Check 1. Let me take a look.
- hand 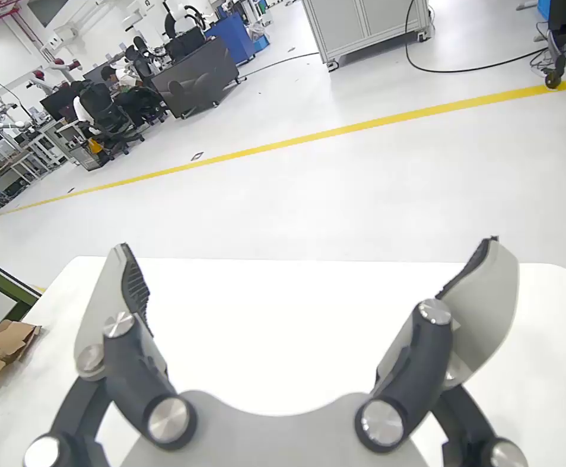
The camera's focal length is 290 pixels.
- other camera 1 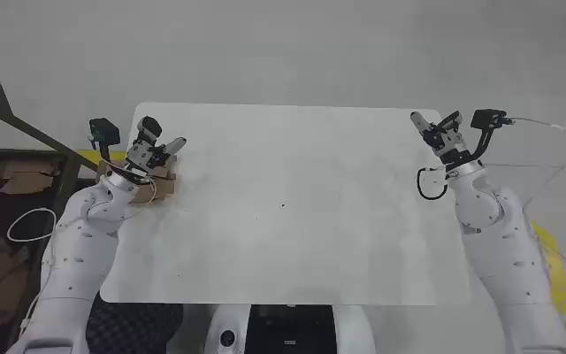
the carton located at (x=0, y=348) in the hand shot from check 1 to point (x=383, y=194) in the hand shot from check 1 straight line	130 centimeters
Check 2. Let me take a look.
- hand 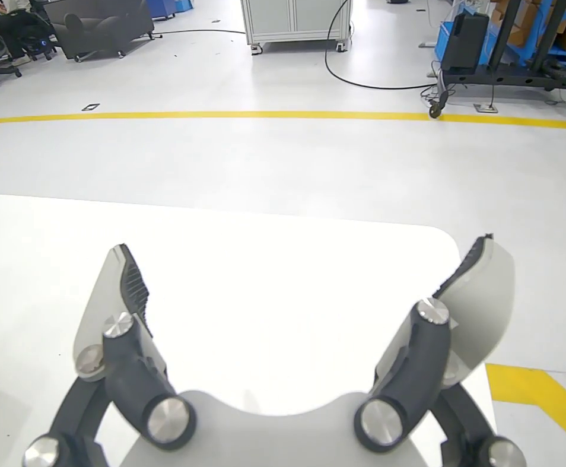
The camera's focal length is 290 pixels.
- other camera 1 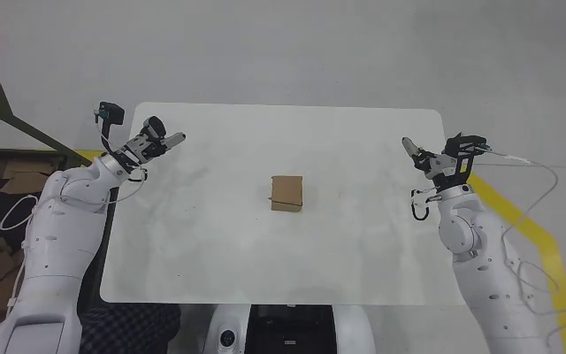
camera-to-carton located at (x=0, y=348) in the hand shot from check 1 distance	54 centimeters
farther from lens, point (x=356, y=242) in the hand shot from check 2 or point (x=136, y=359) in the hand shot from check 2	Point (x=356, y=242) in the hand shot from check 2
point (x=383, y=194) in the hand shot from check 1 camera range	124 centimeters
